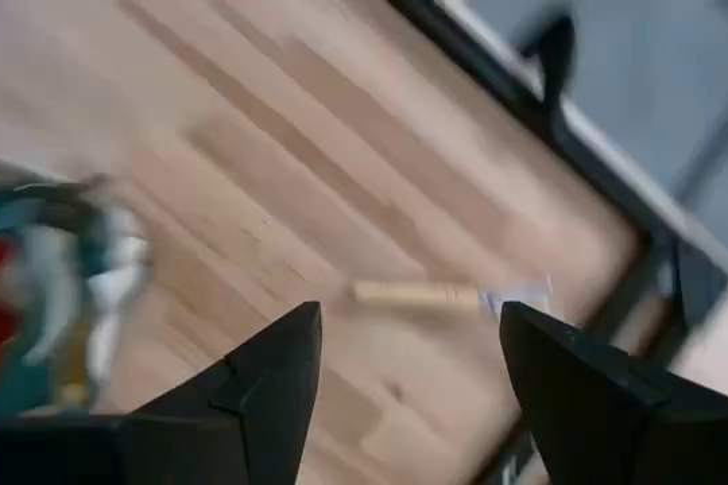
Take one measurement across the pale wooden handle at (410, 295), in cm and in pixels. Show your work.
Physical size ~ 10.2 cm
Edge pixels: (353, 294), (481, 298)
Apparent size = sqrt((481 - 353)**2 + (298 - 294)**2) = 128 px
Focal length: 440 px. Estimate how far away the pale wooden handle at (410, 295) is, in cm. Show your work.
Distance = focal length * physical size / apparent size = 440 * 10.2 / 128 = 35.1 cm
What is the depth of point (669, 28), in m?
1.37
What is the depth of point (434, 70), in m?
0.35
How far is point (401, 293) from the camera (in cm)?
33.1
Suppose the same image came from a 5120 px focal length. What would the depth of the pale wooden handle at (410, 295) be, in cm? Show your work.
Distance = focal length * physical size / apparent size = 5120 * 10.2 / 128 = 408.0 cm
